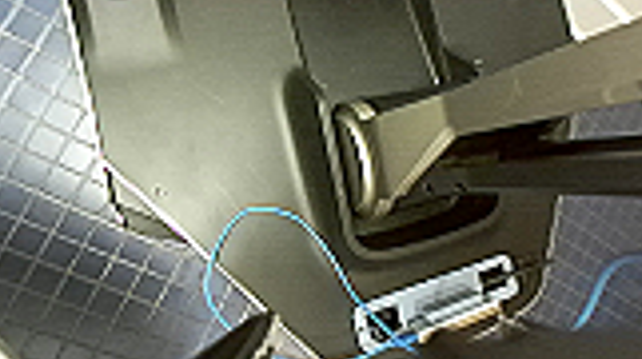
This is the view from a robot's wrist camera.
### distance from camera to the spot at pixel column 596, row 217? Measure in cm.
The spot at pixel column 596, row 217 sits about 102.4 cm away.

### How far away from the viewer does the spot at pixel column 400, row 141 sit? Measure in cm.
The depth is 29.1 cm.

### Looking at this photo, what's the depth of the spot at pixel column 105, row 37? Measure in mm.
Around 348 mm.

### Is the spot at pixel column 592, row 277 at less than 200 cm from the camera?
yes

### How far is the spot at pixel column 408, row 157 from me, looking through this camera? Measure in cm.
28.5 cm.

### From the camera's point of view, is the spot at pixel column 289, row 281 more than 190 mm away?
yes

